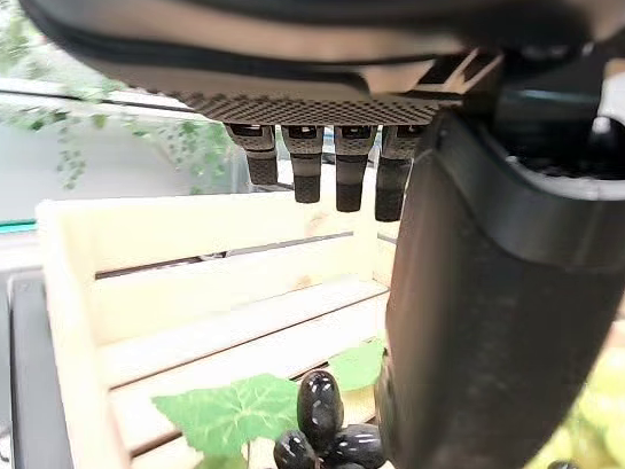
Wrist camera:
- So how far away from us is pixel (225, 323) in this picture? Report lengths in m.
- 0.352 m
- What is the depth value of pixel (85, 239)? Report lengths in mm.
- 302 mm
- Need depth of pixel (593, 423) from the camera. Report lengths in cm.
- 16.7 cm
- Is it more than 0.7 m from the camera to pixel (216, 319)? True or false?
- False
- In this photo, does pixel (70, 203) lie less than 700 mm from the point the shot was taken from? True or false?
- True
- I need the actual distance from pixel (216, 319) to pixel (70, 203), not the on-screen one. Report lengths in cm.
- 16.5 cm
